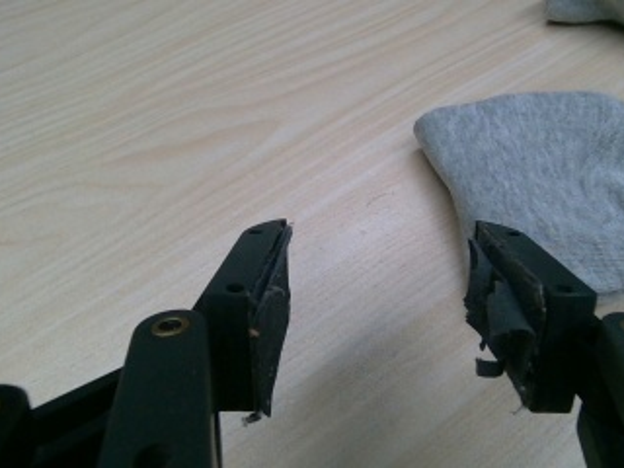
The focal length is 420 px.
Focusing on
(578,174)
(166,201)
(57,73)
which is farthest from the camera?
(57,73)

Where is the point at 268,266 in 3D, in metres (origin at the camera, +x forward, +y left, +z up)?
(0.081, 0.008, -0.006)

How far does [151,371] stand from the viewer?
59mm

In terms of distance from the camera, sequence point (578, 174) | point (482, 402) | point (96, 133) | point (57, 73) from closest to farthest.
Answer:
point (482, 402), point (578, 174), point (96, 133), point (57, 73)

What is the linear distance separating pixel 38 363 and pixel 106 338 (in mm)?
21

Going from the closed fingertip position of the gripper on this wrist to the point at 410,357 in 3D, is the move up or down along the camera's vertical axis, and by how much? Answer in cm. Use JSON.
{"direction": "down", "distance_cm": 3.0}

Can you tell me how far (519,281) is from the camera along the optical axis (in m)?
0.08

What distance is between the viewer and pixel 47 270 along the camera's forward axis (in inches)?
6.09

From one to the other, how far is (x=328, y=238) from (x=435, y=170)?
52mm

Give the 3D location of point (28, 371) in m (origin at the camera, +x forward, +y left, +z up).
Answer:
(0.135, 0.086, -0.042)

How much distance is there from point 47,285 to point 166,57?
127 mm

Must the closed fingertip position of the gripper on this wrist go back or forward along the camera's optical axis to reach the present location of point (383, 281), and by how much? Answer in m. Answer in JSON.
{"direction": "forward", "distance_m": 0.027}

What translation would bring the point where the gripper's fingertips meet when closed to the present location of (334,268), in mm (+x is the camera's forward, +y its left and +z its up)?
(32, 11, -4)

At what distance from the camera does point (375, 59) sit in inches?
8.07

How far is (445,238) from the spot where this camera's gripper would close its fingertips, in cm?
4.5

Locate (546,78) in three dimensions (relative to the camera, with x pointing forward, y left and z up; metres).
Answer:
(0.187, -0.109, 0.072)

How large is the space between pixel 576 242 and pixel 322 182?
90mm

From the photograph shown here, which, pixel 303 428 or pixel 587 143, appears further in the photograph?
pixel 587 143

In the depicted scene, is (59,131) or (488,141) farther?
(59,131)

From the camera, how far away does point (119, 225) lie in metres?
0.16

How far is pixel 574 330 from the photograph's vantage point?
6.8cm

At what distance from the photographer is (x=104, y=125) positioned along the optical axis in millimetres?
194

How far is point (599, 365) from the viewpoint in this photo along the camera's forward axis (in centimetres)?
6.3

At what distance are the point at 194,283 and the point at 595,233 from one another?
0.427ft

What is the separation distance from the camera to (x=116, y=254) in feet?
0.51

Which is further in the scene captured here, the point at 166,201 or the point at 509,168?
the point at 166,201
